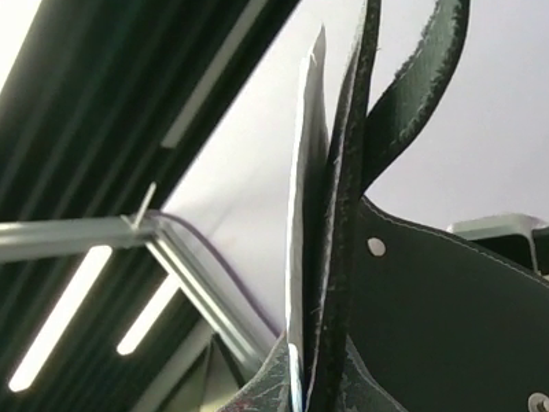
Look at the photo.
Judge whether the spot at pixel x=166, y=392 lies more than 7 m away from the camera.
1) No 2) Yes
1
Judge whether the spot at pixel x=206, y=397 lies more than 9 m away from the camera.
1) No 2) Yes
1
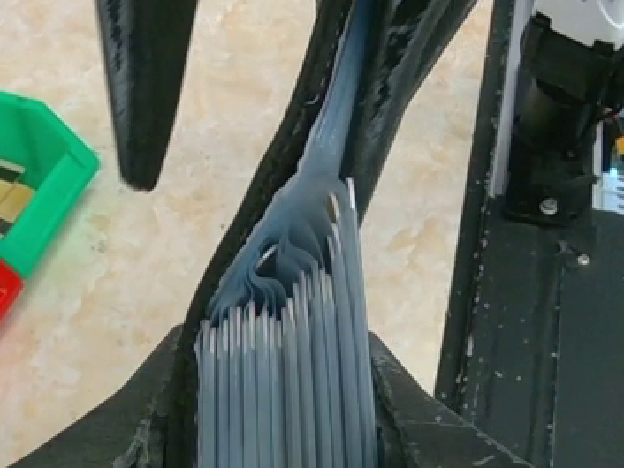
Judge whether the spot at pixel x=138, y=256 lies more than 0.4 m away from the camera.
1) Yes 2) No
1
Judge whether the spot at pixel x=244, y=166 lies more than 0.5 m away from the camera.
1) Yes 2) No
1
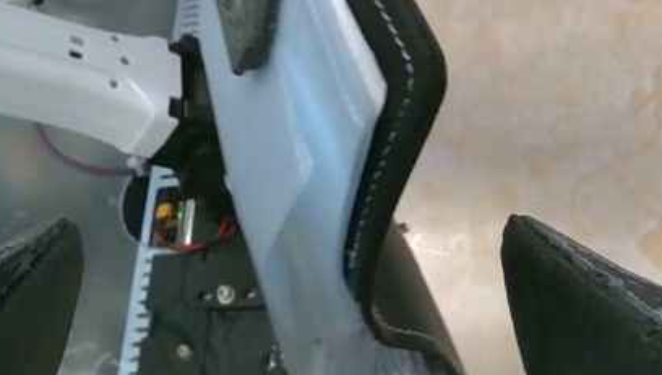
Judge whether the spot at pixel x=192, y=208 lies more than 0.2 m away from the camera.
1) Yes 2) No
1
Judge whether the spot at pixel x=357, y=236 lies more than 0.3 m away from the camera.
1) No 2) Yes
1
